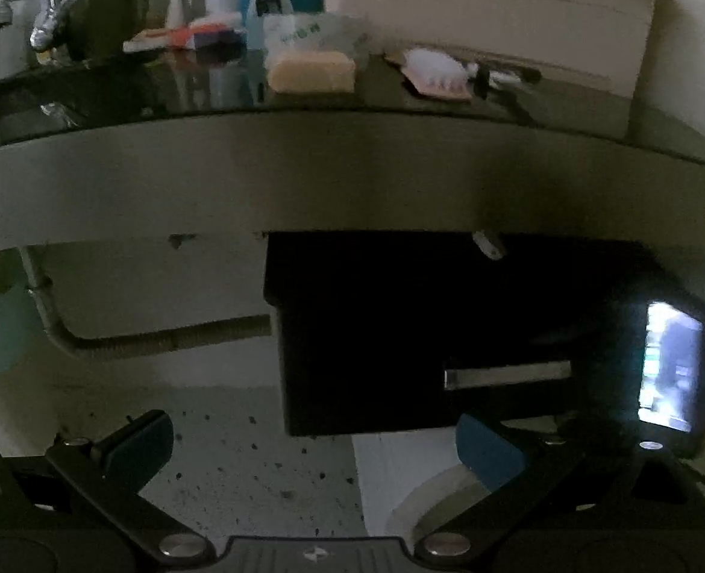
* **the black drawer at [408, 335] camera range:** 40.3 centimetres.
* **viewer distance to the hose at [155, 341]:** 66.3 centimetres.
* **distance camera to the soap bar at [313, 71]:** 23.3 centimetres.
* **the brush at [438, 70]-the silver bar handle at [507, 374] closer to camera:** The brush.
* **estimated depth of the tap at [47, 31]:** 46.0 centimetres.
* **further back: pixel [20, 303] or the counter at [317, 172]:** Pixel [20, 303].
